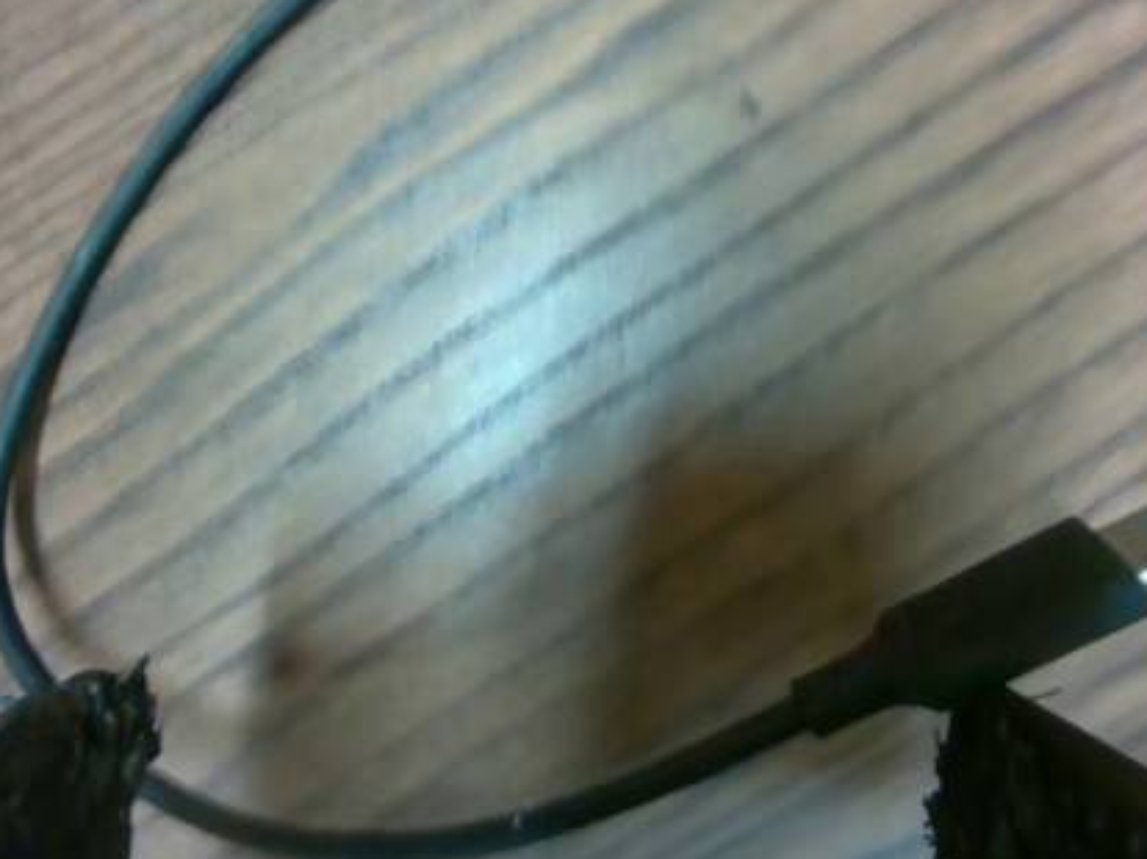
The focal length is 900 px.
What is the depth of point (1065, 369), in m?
0.119
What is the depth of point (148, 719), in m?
0.096
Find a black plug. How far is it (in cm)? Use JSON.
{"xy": [1051, 594], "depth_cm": 8.6}
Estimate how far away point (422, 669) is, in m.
0.127
